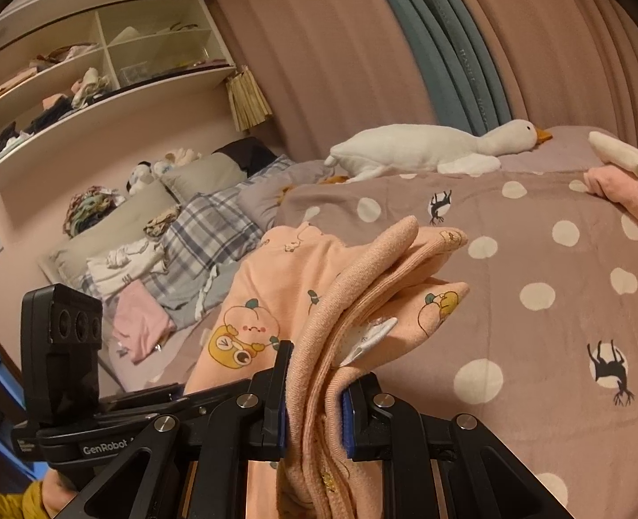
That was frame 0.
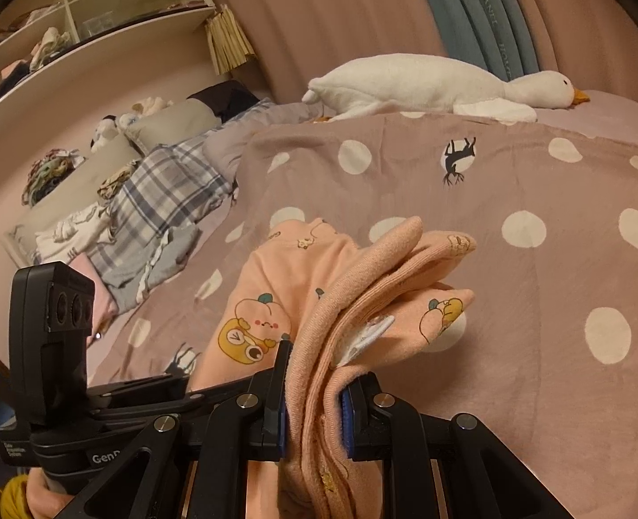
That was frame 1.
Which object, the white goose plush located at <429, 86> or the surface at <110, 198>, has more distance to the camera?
The surface at <110, 198>.
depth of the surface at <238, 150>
83.9 centimeters.
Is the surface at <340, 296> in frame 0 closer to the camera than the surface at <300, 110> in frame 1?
Yes.
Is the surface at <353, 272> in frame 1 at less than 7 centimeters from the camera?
No.
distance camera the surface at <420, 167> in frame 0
74.0 centimeters.
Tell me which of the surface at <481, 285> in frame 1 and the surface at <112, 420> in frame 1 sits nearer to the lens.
The surface at <112, 420> in frame 1.
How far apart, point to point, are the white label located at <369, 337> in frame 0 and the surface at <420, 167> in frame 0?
76.5 centimeters.
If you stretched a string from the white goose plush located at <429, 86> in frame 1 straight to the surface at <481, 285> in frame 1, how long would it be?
47.0 centimeters.
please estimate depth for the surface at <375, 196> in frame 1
46.6 centimeters.
